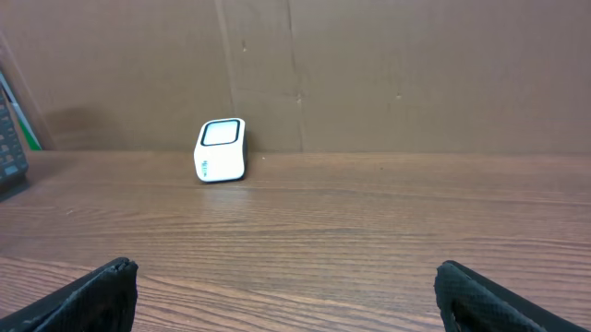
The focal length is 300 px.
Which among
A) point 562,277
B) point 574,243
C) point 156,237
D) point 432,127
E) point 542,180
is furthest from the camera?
point 432,127

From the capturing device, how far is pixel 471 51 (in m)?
0.493

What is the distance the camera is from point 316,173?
554 mm

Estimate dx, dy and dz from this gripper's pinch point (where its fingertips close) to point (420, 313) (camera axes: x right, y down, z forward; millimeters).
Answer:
(120, 105, 185)

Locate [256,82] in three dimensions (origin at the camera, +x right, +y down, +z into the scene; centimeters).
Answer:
(-7.5, -17.0, 61.6)

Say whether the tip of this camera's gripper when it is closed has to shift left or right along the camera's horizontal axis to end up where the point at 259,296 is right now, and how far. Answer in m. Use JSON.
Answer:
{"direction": "left", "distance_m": 0.036}

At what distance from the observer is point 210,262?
0.370m

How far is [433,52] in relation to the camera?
508 mm

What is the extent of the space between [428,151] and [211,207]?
0.418 m

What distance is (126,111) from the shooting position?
741 mm

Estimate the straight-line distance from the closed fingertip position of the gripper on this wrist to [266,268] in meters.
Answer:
0.272

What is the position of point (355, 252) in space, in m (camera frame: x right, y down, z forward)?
(0.075, 0.105, 0.361)

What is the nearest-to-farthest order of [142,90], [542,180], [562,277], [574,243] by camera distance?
[562,277]
[574,243]
[542,180]
[142,90]

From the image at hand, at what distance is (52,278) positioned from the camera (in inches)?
14.69

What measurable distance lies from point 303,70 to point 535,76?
390mm

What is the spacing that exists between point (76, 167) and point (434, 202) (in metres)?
0.773

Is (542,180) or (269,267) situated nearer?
(269,267)

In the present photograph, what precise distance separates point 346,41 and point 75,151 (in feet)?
2.536

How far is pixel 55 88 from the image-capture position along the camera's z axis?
0.775m

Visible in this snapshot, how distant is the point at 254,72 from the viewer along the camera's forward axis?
1.991ft

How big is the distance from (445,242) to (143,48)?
68.4 cm

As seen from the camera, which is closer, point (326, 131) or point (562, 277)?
point (562, 277)

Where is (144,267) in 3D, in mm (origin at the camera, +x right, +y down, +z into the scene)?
(-186, 129, 374)

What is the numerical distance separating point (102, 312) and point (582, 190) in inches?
22.68

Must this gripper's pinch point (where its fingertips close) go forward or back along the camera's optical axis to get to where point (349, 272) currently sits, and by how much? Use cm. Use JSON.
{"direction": "forward", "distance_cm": 23.9}

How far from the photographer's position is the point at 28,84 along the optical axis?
794mm

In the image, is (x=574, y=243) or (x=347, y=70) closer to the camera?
(x=574, y=243)
